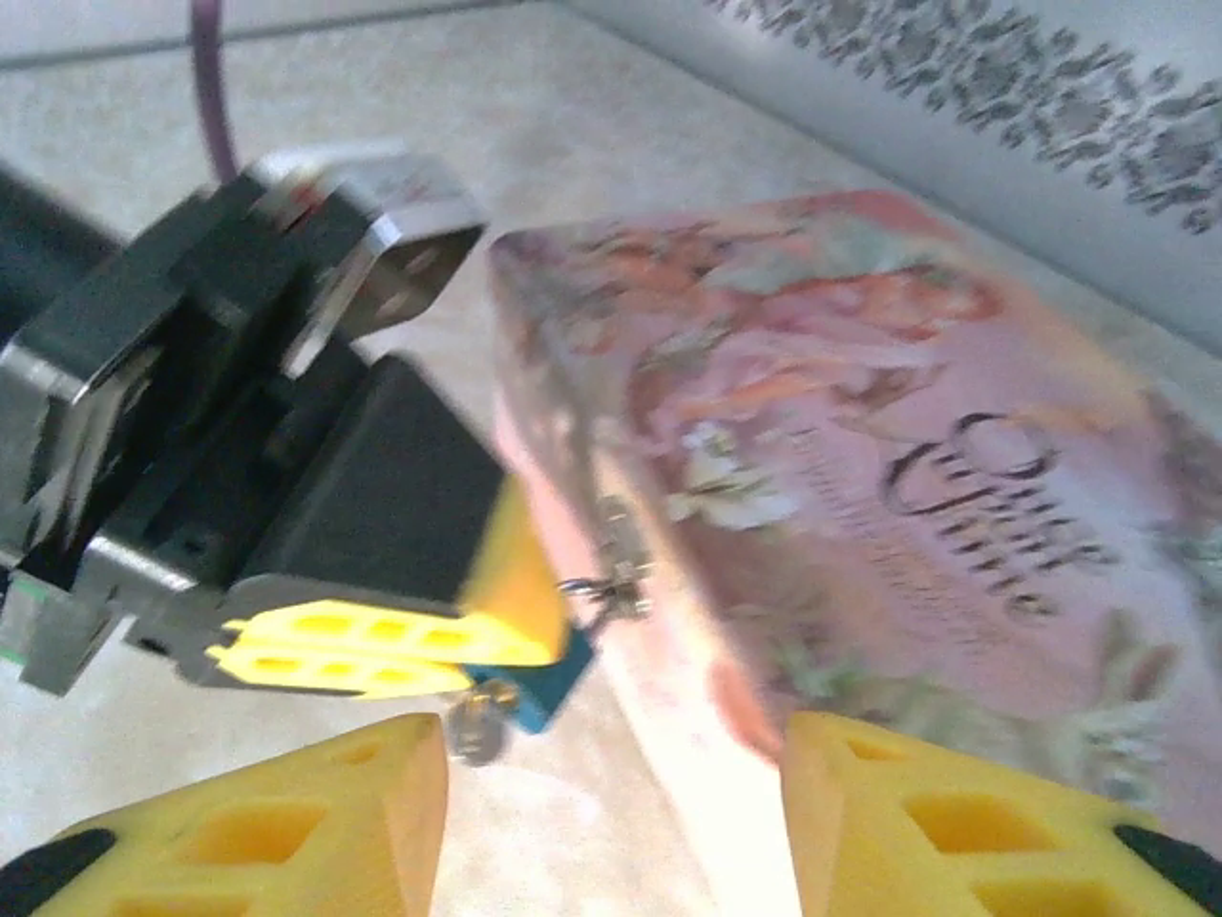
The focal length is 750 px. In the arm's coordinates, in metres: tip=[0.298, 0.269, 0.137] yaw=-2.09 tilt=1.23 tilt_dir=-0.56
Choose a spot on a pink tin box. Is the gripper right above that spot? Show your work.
Pink tin box: at (913, 514)
Going straight down, the gripper lands at: (584, 863)
Gap right in the picture ≈ 0.081 m
Gap up in the picture ≈ 0.082 m
Picture right, in the arm's axes = (cos(yaw), sin(yaw)) = (cos(-2.09), sin(-2.09)) = (-0.496, -0.868)
Picture up, in the arm's axes = (-sin(yaw), cos(yaw)) = (0.868, -0.496)
Move = gap right × picture right + gap up × picture up = 0.081 × (-0.496, -0.868) + 0.082 × (0.868, -0.496) = (0.031, -0.111) m
Goal = tip + move = (0.298, 0.269) + (0.031, -0.111) = (0.329, 0.158) m
Distance to move = √(0.031² + (-0.111)²) = 0.115 m
Lined up (within 0.02 m)? 0.115 ≥ 0.02, so no
